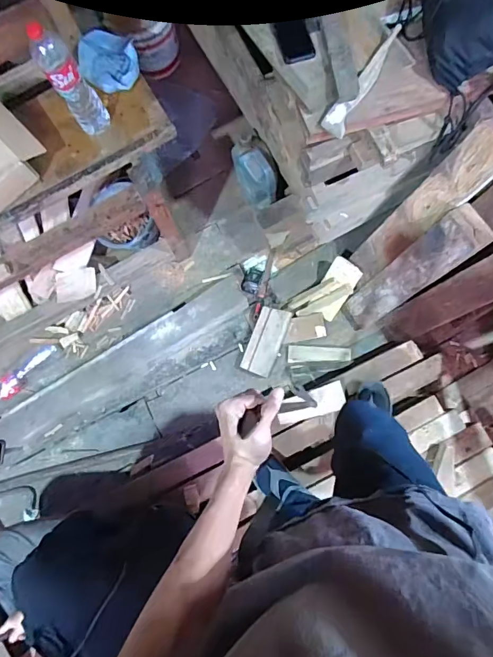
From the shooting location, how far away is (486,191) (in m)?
1.07

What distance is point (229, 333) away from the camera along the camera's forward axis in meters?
1.54

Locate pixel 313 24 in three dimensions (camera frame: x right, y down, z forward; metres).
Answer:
(0.154, -0.706, 0.983)

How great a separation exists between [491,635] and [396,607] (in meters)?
0.06

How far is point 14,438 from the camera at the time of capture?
1472 millimetres

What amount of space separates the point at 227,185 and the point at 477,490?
53.13 inches

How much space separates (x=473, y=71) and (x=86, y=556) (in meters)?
1.36

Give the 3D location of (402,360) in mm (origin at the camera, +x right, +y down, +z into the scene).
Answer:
(510, 103, 1386)

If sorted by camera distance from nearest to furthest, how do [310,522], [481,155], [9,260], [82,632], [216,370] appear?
[310,522] < [82,632] < [481,155] < [9,260] < [216,370]

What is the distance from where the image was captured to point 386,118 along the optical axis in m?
1.00

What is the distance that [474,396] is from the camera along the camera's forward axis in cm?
145.8

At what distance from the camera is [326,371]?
4.917ft

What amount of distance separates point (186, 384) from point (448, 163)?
42.47 inches

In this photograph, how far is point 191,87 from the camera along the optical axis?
171.7 cm

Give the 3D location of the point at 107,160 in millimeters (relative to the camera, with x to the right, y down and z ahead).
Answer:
(-397, -478, 1209)

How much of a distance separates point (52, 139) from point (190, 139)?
651 mm

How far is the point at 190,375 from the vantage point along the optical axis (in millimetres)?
1559

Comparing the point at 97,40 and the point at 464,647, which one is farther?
the point at 97,40

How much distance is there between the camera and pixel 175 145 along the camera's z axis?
1.70 metres

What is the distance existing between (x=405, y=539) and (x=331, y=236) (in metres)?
1.04

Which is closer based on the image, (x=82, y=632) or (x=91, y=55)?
(x=82, y=632)

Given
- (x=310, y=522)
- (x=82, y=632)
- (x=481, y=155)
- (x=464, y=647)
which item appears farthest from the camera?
(x=481, y=155)

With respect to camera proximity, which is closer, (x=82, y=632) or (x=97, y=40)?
(x=82, y=632)
